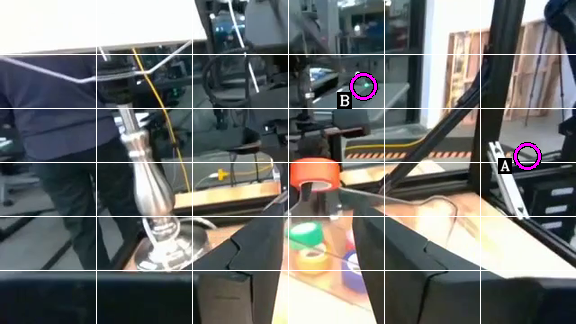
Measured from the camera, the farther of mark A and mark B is mark A.
